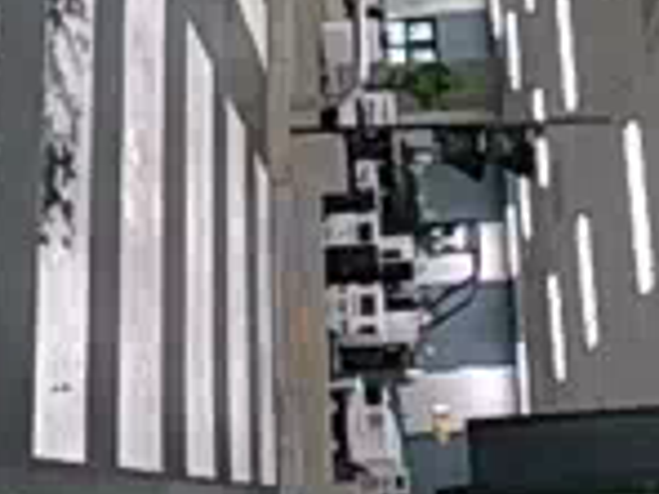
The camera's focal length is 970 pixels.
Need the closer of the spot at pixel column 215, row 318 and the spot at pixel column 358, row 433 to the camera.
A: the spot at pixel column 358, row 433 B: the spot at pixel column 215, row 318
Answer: B: the spot at pixel column 215, row 318
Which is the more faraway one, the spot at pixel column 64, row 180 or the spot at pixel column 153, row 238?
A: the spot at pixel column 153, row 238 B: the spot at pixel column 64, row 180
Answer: A: the spot at pixel column 153, row 238
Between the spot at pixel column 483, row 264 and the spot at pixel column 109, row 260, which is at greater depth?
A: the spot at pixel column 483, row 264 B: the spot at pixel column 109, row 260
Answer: A: the spot at pixel column 483, row 264
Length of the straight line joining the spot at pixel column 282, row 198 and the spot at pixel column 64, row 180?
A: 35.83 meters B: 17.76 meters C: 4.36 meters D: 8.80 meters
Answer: C: 4.36 meters
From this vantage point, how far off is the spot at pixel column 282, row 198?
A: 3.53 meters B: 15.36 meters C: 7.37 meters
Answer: C: 7.37 meters
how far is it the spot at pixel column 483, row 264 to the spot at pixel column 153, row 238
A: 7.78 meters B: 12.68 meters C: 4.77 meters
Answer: C: 4.77 meters
